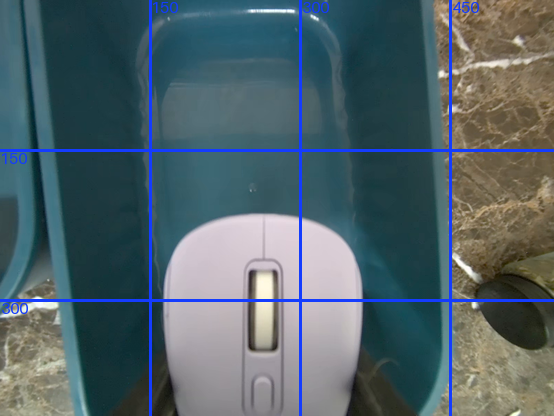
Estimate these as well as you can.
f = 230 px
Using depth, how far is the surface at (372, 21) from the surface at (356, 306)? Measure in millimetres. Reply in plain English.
Between the surface at (372, 21) and the surface at (356, 306), the distance is 140mm.
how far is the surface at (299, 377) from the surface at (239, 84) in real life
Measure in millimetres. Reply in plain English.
The distance of the surface at (239, 84) from the surface at (299, 377) is about 152mm.
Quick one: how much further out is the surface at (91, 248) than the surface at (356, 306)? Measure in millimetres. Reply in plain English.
Relative to the surface at (356, 306), the surface at (91, 248) is further back by 33mm.
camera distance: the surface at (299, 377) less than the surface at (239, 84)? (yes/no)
yes
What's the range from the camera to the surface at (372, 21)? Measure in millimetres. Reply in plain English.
The estimated depth of the surface at (372, 21) from the camera is 130mm.
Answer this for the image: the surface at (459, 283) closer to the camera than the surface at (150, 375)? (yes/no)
no
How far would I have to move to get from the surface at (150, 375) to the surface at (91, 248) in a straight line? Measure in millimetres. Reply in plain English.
The distance of the surface at (150, 375) from the surface at (91, 248) is about 68mm.
